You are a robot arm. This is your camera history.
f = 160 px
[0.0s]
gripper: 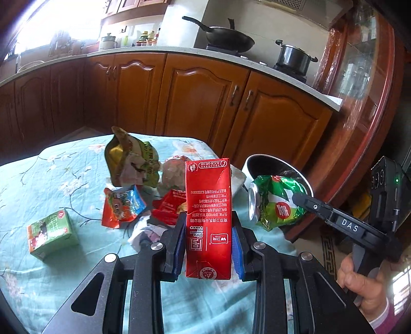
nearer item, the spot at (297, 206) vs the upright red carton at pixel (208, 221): the upright red carton at pixel (208, 221)
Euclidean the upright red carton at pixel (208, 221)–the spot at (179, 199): 0.143 metres
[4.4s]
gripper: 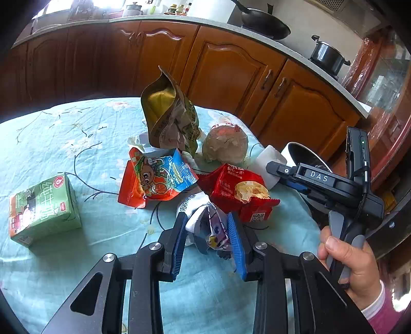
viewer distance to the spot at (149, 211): 0.161 metres
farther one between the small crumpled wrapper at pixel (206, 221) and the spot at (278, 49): the spot at (278, 49)
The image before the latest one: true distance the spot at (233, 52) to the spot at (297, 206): 0.924 metres
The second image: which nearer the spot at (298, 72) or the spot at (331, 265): the spot at (331, 265)
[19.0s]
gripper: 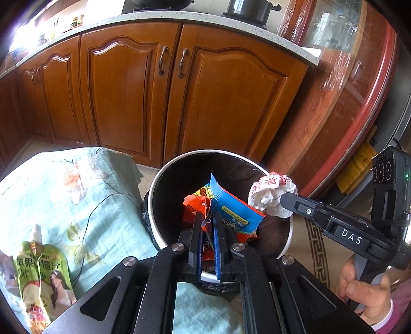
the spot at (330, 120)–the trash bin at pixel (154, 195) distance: 0.548 metres
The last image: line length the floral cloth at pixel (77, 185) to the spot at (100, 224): 0.081 metres
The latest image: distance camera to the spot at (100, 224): 0.151 metres
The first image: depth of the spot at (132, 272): 0.062 metres
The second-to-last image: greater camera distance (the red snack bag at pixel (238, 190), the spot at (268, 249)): the red snack bag at pixel (238, 190)
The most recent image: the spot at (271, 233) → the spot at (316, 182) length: 0.291 metres
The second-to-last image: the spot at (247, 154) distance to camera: 0.291 metres
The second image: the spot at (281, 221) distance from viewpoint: 0.210 metres
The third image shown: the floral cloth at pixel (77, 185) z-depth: 0.174 metres
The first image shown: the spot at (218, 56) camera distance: 0.602 metres
